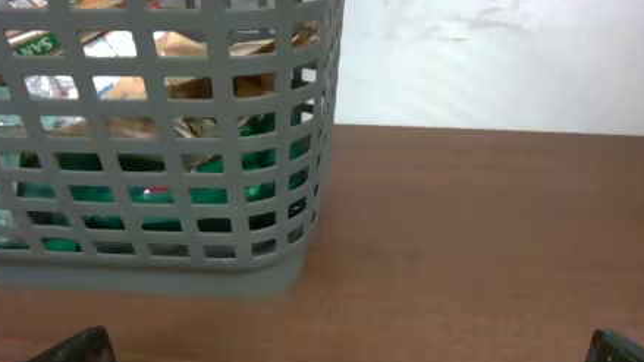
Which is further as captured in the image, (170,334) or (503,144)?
(503,144)

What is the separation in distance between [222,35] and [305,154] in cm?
9.0

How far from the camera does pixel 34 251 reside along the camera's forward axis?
331mm

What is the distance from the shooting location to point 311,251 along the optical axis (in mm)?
394

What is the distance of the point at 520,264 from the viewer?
37.1 cm

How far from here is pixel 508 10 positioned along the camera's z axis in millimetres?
524

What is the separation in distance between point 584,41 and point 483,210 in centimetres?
26.0

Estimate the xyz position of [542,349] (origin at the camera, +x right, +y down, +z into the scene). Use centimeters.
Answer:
(14.3, 10.9, 29.9)

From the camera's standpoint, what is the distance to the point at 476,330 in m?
0.32

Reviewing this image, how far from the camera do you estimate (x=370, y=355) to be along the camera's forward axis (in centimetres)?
30.1

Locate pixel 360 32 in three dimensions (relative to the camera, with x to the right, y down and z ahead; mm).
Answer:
(46, -176, 561)

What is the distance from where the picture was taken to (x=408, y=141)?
0.57 m

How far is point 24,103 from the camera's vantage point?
249 millimetres

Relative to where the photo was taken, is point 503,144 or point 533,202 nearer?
point 533,202

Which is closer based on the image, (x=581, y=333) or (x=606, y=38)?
(x=581, y=333)

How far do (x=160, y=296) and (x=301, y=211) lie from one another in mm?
125

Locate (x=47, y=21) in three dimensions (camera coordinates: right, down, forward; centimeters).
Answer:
(-12.6, -7.4, 22.4)

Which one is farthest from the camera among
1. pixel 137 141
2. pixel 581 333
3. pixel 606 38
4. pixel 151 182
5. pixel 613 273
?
pixel 606 38

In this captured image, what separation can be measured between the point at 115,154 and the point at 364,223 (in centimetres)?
22.6

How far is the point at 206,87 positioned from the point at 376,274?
19.2 cm

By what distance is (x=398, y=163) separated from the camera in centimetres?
52.7

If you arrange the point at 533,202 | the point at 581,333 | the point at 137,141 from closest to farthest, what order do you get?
1. the point at 137,141
2. the point at 581,333
3. the point at 533,202

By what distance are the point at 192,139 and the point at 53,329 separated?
7.08 inches
